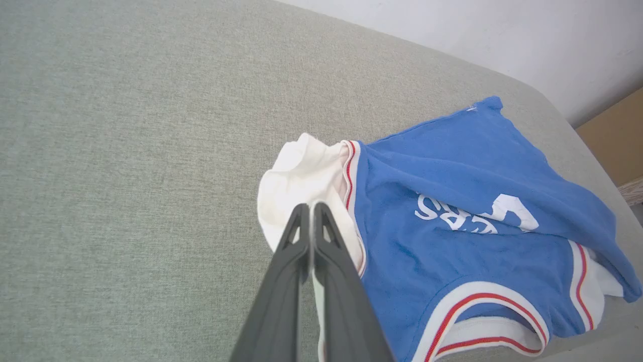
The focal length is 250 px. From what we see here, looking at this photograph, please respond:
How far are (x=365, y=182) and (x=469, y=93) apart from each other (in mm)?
300

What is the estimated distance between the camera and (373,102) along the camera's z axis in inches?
11.19

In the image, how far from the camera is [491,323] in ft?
0.710

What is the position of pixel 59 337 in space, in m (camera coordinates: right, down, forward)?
(-0.155, 0.085, 0.134)

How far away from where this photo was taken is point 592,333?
0.257 metres

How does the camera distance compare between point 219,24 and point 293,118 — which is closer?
point 293,118

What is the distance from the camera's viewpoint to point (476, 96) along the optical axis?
1.269 ft

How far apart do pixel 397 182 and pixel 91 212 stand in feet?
0.762

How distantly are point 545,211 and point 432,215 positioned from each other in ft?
0.476

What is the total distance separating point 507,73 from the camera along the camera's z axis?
2.288 ft

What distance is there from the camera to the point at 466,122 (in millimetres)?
314

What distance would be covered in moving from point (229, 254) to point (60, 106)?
0.174 meters

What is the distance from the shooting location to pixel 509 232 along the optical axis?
0.818 ft

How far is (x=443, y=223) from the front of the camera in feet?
0.749

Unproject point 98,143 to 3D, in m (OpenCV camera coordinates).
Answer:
(-0.164, -0.037, 0.175)

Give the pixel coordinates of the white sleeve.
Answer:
[301,170]

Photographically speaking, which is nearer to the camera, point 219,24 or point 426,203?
point 426,203

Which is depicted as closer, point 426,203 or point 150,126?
point 150,126
